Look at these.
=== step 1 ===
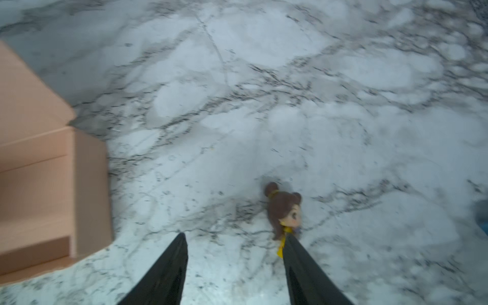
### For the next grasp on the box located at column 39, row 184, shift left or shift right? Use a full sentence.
Measured against the claw, the box located at column 39, row 184 lies left.

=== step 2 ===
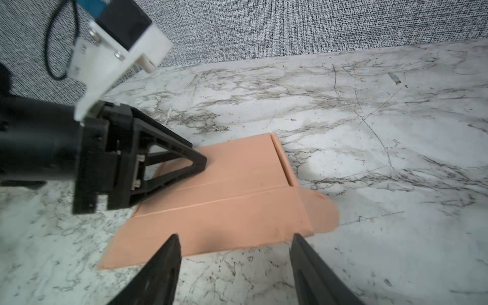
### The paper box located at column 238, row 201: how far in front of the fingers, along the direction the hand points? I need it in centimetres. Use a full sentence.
The forward distance from the fingertips along the gripper's axis to the paper box located at column 238, row 201 is 4.8 cm.

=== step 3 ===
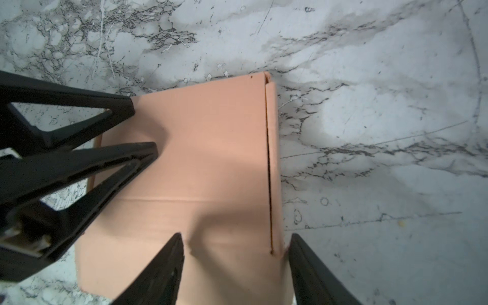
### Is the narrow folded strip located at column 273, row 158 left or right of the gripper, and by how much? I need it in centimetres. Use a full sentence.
I need to move sideways to line up with the narrow folded strip located at column 273, row 158, and the move is 2.0 cm right.

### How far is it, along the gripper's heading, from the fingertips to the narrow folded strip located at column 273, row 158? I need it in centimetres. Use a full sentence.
Depth-wise, along the approach, the narrow folded strip located at column 273, row 158 lies in front of the fingers by 2.2 cm.

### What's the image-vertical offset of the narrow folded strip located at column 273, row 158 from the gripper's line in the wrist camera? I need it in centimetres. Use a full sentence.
From the hand camera's perspective, the narrow folded strip located at column 273, row 158 is offset from the gripper centerline by 4.0 cm up.

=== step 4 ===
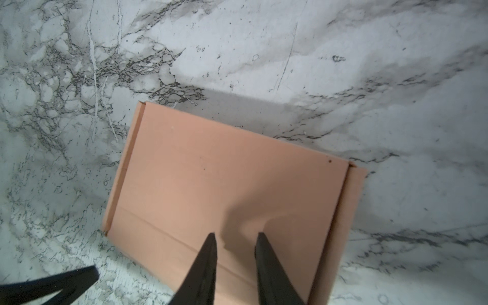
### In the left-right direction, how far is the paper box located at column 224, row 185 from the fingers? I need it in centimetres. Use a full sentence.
The TCP must translate sideways to align with the paper box located at column 224, row 185, by 0.8 cm left.

